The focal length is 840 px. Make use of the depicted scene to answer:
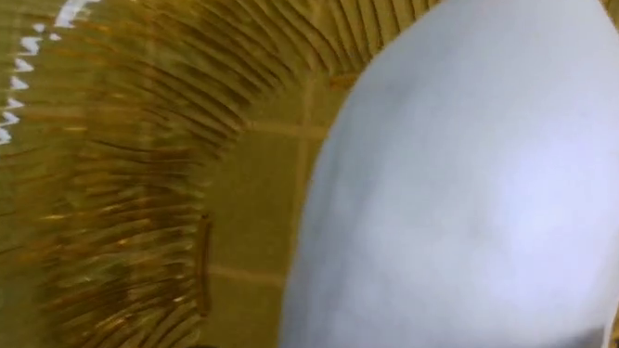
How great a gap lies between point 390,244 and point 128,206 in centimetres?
14.5

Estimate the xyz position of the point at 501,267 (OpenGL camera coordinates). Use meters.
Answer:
(0.024, -0.012, -0.103)

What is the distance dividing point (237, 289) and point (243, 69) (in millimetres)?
59

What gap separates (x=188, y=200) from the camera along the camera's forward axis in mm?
234

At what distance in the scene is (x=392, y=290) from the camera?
4.21 inches

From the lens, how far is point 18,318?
9.36 inches

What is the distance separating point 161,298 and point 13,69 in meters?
0.07

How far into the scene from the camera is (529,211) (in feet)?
0.34

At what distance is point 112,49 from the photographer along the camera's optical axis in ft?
0.76

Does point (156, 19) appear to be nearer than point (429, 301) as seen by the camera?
No

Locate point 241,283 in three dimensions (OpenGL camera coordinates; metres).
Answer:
(-0.018, -0.029, -0.228)

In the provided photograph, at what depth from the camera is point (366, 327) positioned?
0.11 metres

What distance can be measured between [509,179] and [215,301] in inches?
5.57

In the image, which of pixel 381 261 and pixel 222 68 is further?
pixel 222 68

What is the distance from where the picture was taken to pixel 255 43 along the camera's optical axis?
21.9 cm

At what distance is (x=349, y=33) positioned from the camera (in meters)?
0.21

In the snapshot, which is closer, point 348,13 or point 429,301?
point 429,301

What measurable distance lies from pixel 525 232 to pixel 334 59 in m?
0.12

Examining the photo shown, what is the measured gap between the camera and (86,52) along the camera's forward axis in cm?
23.1

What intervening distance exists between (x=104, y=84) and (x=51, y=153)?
2.4cm

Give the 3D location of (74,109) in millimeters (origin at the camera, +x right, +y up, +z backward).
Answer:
(-63, 18, -236)
